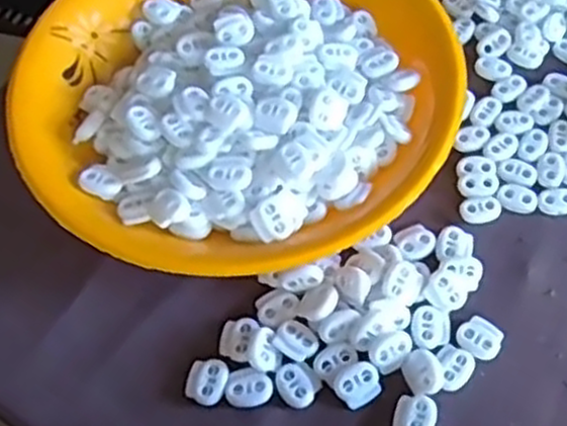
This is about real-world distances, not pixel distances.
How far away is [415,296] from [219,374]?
104 mm

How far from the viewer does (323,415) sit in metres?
0.37

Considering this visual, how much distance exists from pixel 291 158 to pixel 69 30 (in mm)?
168

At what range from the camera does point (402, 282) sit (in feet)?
1.26

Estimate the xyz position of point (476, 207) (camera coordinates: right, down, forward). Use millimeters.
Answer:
(106, -3, 411)

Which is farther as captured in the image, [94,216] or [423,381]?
[94,216]

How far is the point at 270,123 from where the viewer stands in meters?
0.41

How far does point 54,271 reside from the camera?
41.4cm

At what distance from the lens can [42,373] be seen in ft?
1.29

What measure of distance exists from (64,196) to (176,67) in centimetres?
10.0

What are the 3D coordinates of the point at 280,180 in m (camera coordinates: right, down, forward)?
(-0.001, -0.017, 0.394)

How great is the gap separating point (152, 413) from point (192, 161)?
0.412ft

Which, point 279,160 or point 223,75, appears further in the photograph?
point 223,75

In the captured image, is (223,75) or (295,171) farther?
(223,75)

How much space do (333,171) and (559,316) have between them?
0.454 feet

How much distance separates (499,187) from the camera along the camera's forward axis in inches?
16.46

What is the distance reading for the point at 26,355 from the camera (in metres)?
0.40

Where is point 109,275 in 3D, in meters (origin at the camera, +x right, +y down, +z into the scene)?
(-0.089, 0.032, 0.411)

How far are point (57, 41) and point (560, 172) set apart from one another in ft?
0.98

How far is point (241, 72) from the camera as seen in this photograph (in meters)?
0.43

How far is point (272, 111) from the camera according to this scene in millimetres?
410
